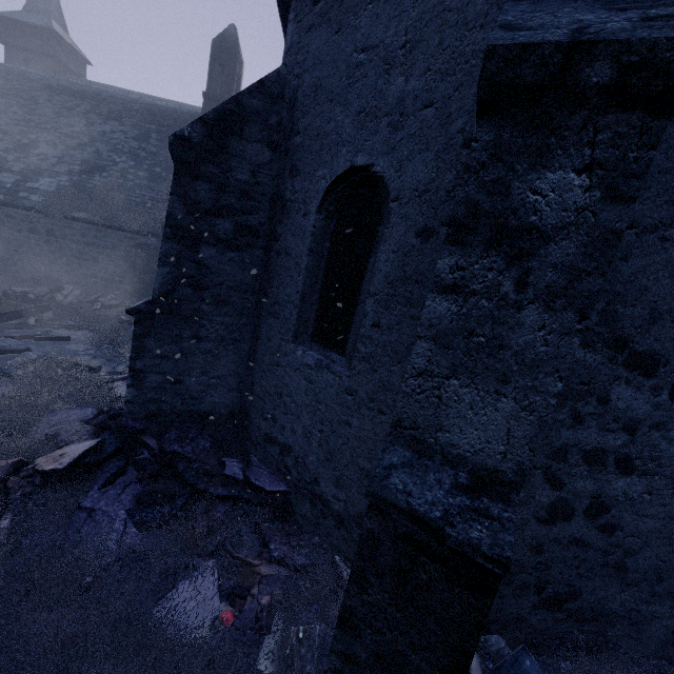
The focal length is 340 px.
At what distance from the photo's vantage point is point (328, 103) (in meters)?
3.49

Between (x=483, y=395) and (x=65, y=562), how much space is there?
3428 mm

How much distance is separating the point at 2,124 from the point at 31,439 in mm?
17239

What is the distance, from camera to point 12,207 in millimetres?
11852

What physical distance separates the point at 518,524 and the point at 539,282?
2.24m

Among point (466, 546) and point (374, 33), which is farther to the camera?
point (374, 33)

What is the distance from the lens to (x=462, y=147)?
244 centimetres

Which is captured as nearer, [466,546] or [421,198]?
[466,546]

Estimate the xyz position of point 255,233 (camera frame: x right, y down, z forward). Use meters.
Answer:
(-0.99, -1.26, 4.09)

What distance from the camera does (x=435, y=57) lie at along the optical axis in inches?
102

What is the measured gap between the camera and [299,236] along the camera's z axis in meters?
3.83

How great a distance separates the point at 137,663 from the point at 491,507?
2646 millimetres

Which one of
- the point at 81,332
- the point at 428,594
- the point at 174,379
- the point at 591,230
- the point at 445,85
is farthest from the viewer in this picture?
the point at 81,332

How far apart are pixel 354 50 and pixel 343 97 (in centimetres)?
41

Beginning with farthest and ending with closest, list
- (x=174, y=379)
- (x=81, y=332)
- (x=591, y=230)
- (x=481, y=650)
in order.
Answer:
(x=81, y=332) → (x=174, y=379) → (x=481, y=650) → (x=591, y=230)

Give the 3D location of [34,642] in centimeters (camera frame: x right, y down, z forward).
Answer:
(-200, 202, 222)

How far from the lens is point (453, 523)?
4.50 feet

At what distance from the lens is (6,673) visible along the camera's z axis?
2.07m

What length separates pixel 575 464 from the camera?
2.58m

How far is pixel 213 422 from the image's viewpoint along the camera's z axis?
4.54m

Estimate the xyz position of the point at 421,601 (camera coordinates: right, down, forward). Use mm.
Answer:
(382, 1192, 1517)

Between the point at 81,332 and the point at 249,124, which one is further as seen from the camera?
the point at 81,332

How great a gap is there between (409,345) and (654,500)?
7.55 feet
